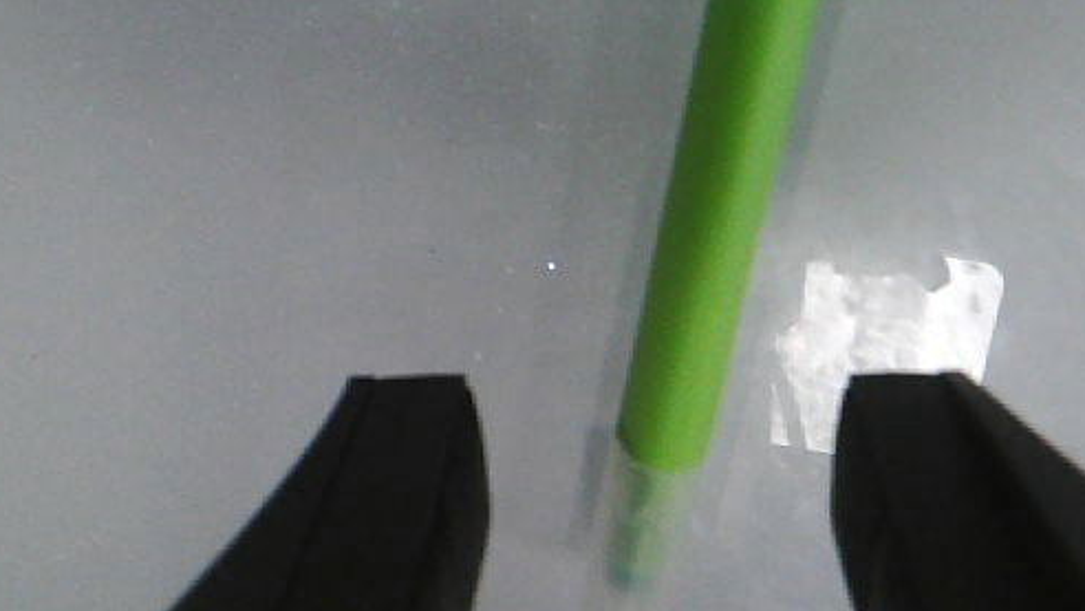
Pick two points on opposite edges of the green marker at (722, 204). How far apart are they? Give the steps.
True span ≈ 1.4 cm
Endpoints: (669, 193), (764, 213)
Span in pixels = √((764 - 669)² + (213 - 193)²) = 97 px
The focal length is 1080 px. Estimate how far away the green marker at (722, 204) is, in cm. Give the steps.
Distance from the camera = focal length · true span / span in pixels = 1080 · 1.4 / 97 = 15.6 cm
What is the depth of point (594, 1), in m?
0.164
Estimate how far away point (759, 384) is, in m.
0.175
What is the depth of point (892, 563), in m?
0.086
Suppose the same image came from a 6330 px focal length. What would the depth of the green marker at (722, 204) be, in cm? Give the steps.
Distance from the camera = focal length · true span / span in pixels = 6330 · 1.4 / 97 = 91.4 cm
